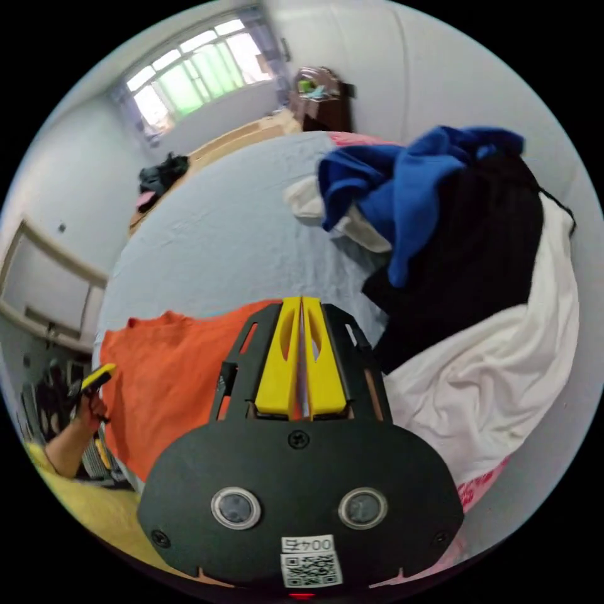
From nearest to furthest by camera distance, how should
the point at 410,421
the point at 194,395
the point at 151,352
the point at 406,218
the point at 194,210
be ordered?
the point at 406,218, the point at 410,421, the point at 194,395, the point at 151,352, the point at 194,210

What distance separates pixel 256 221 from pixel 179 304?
10.56 inches

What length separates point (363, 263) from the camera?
0.943 feet

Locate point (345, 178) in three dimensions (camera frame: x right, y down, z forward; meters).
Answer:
(0.052, -0.158, 0.179)

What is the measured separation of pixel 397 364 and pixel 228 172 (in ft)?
2.691

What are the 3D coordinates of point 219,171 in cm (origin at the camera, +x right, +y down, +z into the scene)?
(-35.2, -57.9, 56.4)

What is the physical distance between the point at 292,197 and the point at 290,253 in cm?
11.9

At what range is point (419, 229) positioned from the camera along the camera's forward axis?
0.429 ft

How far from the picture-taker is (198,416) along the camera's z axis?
0.255 metres

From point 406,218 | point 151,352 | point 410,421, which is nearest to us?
point 406,218

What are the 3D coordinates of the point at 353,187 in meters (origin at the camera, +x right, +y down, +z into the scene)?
(0.059, -0.139, 0.170)

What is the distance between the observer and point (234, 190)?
46.5 cm

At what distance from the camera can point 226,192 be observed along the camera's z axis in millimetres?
472

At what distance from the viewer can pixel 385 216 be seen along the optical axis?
0.529 feet

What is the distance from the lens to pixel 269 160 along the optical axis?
1.631 feet

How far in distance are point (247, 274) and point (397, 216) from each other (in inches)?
11.02

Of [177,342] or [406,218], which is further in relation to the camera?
[177,342]

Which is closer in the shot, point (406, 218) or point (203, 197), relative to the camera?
point (406, 218)

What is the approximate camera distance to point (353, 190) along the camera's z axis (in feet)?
0.580

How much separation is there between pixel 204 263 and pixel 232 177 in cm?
39.8

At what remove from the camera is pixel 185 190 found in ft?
1.933

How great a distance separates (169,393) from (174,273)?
305 millimetres

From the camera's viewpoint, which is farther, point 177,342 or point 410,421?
point 177,342
